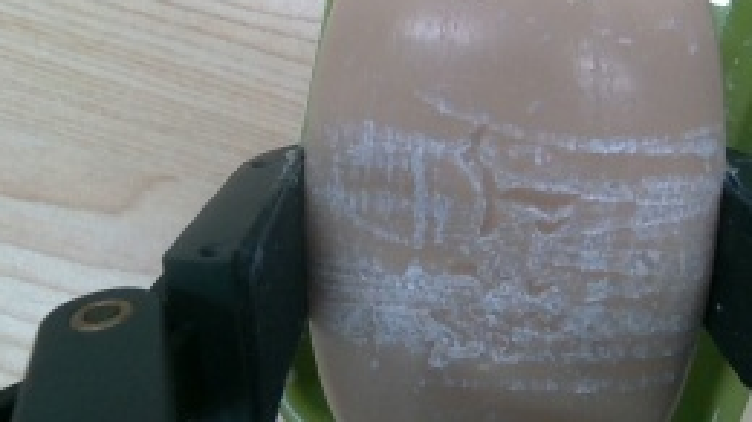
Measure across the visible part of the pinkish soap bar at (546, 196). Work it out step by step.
True size ≈ 5.4 cm
Edge pixels: (305, 196), (718, 196)
Apparent size = 718 - 305 = 413 px
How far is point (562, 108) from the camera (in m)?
0.07
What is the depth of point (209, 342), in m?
0.07
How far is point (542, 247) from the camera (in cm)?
7.4
